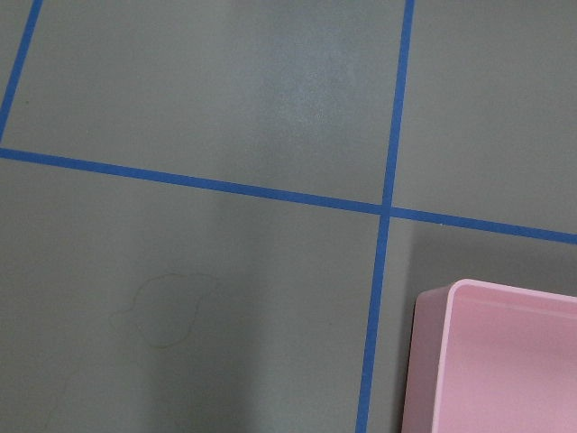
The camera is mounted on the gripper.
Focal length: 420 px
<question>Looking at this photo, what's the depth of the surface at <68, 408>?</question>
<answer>Approximately 384 mm.</answer>
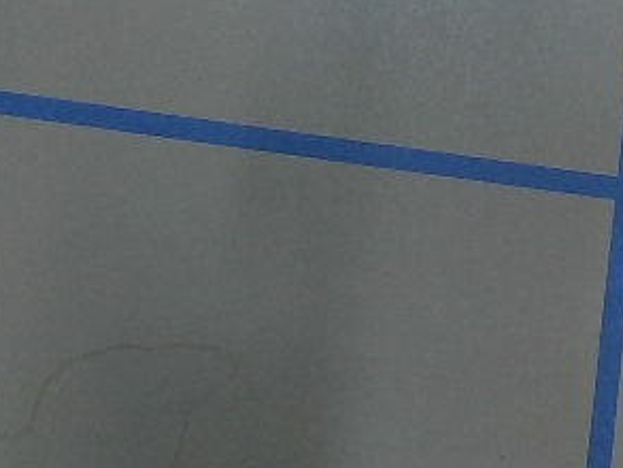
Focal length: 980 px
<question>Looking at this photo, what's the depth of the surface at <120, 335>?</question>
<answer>Approximately 418 mm.</answer>
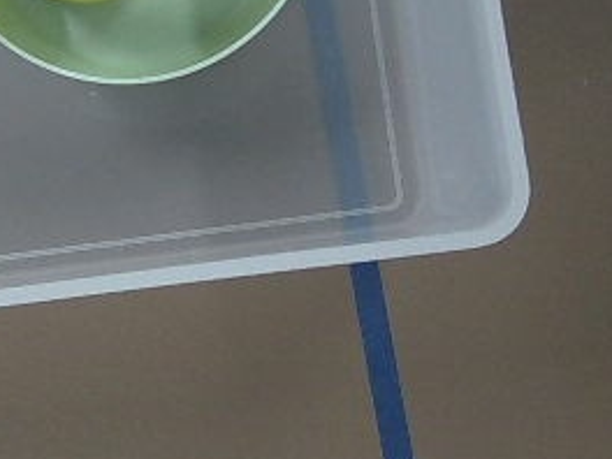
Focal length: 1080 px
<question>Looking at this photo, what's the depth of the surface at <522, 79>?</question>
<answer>Approximately 372 mm.</answer>
